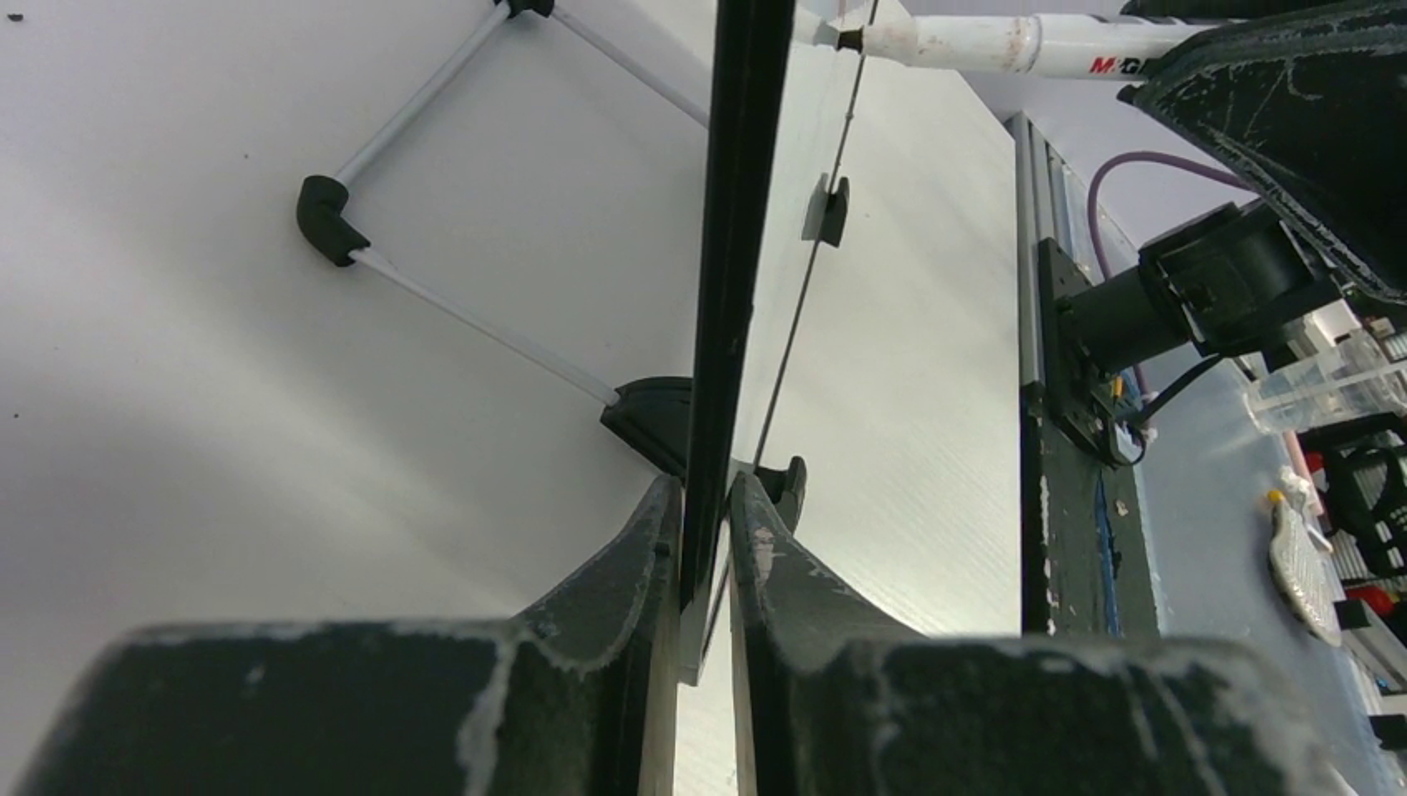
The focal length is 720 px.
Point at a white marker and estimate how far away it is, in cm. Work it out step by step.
Pixel: (1052, 45)
Endpoints: (838, 38), (1168, 50)
Span in pixels = √((1168 - 838)² + (50 - 38)²) = 330 px
Real span ≈ 5.4 cm
Depth = focal length · real span / span in pixels = 720 · 5.4 / 330 = 11.8 cm
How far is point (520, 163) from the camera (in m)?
0.248
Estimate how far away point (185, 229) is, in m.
0.170
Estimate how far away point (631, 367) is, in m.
0.243
